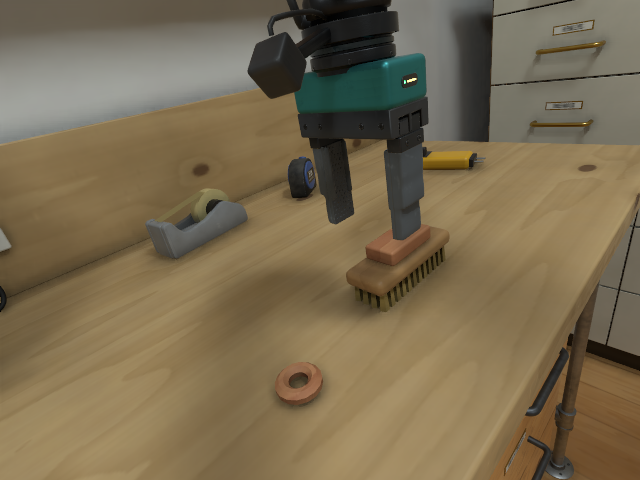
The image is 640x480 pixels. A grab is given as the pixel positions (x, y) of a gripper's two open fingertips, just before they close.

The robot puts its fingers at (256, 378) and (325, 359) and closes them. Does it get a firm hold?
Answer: No

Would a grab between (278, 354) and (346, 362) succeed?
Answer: No

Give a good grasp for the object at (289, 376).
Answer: [[263, 399], [335, 375]]

